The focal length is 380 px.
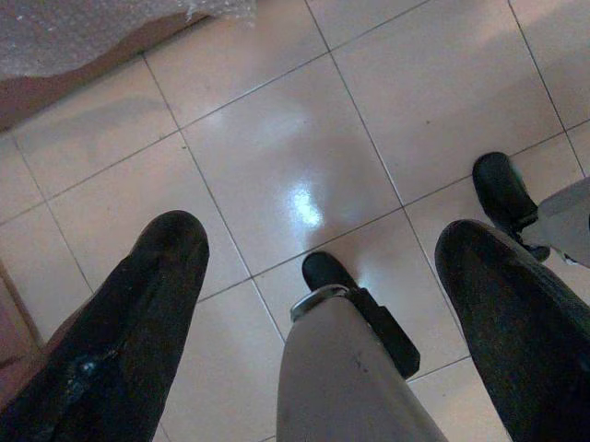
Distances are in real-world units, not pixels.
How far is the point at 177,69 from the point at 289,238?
34.7 cm

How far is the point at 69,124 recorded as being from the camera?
0.65 m

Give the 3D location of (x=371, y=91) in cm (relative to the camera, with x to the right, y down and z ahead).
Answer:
(12.7, -21.9, 60.9)

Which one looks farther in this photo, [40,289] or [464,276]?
[40,289]

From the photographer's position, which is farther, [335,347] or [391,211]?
[391,211]

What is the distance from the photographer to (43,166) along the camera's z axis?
0.66 metres

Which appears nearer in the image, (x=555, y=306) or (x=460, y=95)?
(x=555, y=306)

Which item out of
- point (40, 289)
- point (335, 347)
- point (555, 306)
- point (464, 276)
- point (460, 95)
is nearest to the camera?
point (555, 306)

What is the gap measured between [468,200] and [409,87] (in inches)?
8.37

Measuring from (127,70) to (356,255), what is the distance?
0.51 m

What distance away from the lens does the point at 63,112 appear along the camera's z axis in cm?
64.9

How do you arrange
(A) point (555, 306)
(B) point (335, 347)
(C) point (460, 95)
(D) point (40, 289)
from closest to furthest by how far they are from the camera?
(A) point (555, 306), (B) point (335, 347), (C) point (460, 95), (D) point (40, 289)

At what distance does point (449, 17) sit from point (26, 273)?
868 millimetres

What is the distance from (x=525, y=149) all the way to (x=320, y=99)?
0.35m

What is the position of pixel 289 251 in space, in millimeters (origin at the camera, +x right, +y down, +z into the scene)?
(-10, 49, 651)

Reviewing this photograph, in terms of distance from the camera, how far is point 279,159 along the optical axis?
2.080ft

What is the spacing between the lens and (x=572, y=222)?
39.1cm

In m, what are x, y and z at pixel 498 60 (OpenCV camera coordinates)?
(0.329, -0.265, 0.590)

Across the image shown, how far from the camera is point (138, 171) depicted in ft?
2.14

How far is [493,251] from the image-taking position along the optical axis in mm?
81

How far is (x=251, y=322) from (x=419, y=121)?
452 millimetres

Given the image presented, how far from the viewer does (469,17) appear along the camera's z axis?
0.59 m

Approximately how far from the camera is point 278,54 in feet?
2.01
